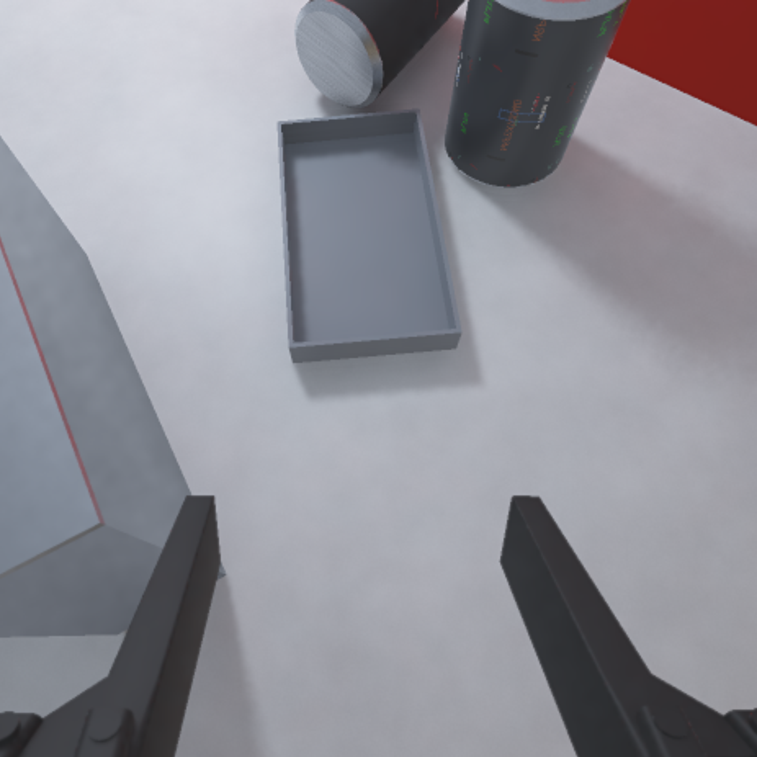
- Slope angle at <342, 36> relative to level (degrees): 90
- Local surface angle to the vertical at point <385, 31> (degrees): 36
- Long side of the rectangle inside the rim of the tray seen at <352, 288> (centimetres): 15
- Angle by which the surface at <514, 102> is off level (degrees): 90
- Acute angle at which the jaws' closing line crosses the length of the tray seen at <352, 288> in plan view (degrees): 86
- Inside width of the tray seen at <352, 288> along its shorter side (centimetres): 8
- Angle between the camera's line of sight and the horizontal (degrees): 66
